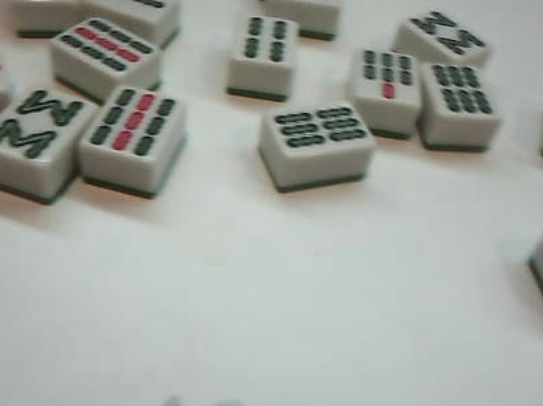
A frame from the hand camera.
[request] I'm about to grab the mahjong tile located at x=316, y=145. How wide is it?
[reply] Approximately 1.9 in
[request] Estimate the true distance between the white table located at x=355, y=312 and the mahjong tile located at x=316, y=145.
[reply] Approximately 2.9 in
